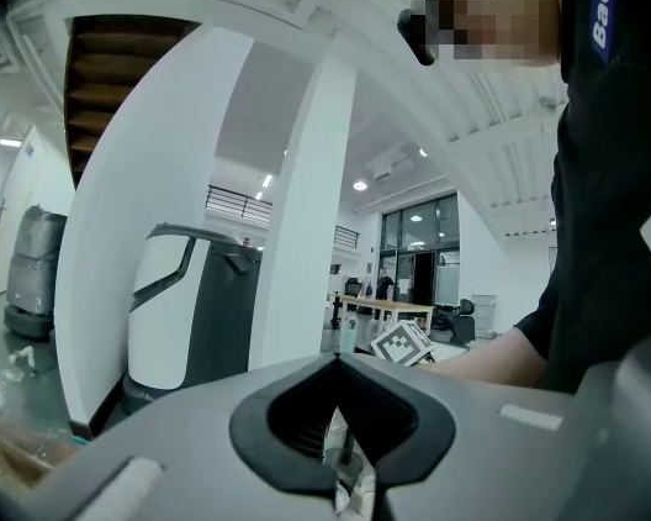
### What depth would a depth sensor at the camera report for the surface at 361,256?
22.7 feet

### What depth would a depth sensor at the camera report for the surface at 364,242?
22.9 feet

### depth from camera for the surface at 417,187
18.5 feet

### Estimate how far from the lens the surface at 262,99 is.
10.7 feet

